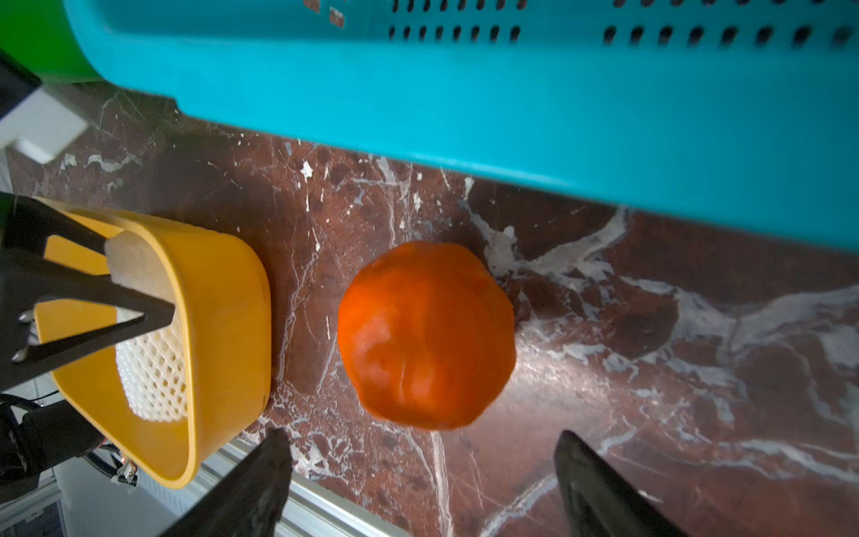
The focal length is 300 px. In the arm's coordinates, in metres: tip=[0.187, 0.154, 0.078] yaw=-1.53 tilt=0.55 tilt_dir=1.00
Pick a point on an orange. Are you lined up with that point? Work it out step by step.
Orange: pixel (425, 334)
Where the gripper would land: (435, 422)
Error right in the image ≈ -0.003 m
Error up in the image ≈ 0.029 m
Image right, in the arm's axes = (cos(yaw), sin(yaw)) = (cos(-1.53), sin(-1.53)) = (0.041, -0.999)
Image up, in the arm's axes = (-sin(yaw), cos(yaw)) = (0.999, 0.041)
Move = error right × image right + error up × image up = -0.003 × (0.041, -0.999) + 0.029 × (0.999, 0.041) = (0.029, 0.004) m
Goal = tip + move = (0.187, 0.154) + (0.029, 0.004) = (0.216, 0.158) m
Length of the move = √(0.029² + 0.004²) = 0.029 m
Lined up (within 0.02 m)? 0.029 ≥ 0.02, so no
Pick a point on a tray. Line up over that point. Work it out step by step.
Tray: pixel (223, 326)
Where the gripper would land: (435, 422)
Error right in the image ≈ -0.147 m
Error up in the image ≈ 0.004 m
Image right, in the arm's axes = (cos(yaw), sin(yaw)) = (cos(-1.53), sin(-1.53)) = (0.041, -0.999)
Image up, in the arm's axes = (-sin(yaw), cos(yaw)) = (0.999, 0.041)
Move = error right × image right + error up × image up = -0.147 × (0.041, -0.999) + 0.004 × (0.999, 0.041) = (-0.002, 0.147) m
Goal = tip + move = (0.187, 0.154) + (-0.002, 0.147) = (0.185, 0.301) m
Length of the move = √((-0.002)² + 0.147²) = 0.147 m
Lined up before moving (within 0.02 m)? 0.147 ≥ 0.02, so no
